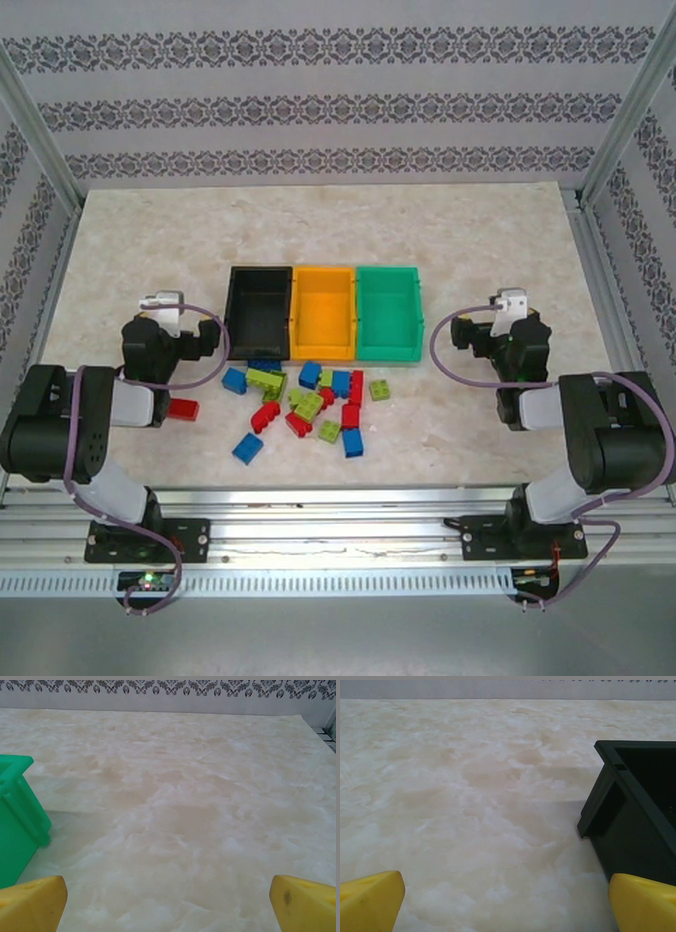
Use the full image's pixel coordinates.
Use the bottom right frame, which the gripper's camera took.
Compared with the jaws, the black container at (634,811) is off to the right.
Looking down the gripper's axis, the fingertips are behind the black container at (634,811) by 44 mm.
